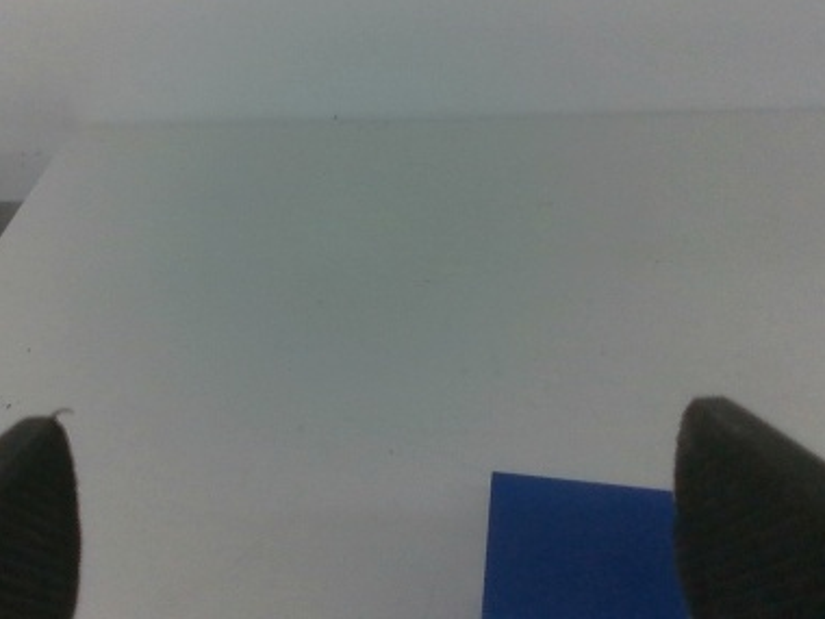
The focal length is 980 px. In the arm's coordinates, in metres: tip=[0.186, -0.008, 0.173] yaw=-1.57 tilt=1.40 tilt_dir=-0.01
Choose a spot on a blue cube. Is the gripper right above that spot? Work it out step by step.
Blue cube: pixel (582, 548)
Going straight down, the gripper lands: below the image
Offset right in the image ≈ 0.063 m
Offset up in the image ≈ 0.097 m
Image right, in the arm's axes = (cos(yaw), sin(yaw)) = (cos(-1.57), sin(-1.57)) = (0.001, -1.000)
Image up, in the arm's axes = (-sin(yaw), cos(yaw)) = (1.000, 0.001)
Move = offset right * image right + offset up * image up = 0.063 * (0.001, -1.000) + 0.097 * (1.000, 0.001) = (0.097, -0.063) m
New position = tip + move = (0.186, -0.008) + (0.097, -0.063) = (0.283, -0.071) m
Distance to move = sqrt(0.097^2 + (-0.063)^2) = 0.116 m
Lined up (within 0.02 m)? 0.116 >= 0.02, so no
